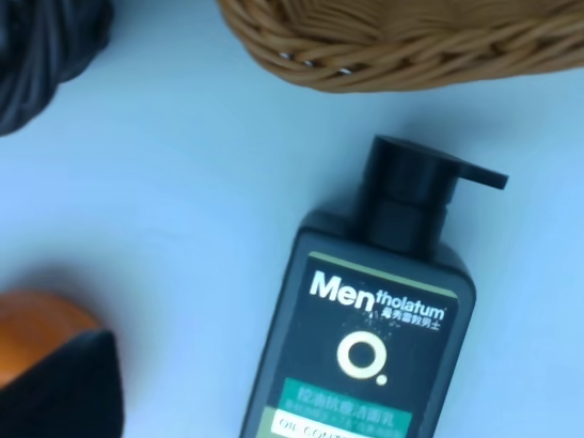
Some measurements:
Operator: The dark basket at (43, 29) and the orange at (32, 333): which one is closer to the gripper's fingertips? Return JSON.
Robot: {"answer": "dark basket"}
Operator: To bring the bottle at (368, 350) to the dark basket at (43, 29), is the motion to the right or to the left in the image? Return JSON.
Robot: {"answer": "left"}
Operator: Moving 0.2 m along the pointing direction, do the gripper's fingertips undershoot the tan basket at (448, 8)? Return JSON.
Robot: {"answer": false}
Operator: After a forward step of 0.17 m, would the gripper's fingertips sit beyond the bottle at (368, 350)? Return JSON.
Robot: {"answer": true}
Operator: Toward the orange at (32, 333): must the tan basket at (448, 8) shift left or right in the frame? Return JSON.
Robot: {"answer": "left"}
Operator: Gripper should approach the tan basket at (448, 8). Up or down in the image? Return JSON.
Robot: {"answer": "up"}
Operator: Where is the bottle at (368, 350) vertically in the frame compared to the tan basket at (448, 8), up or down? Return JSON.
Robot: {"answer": "down"}
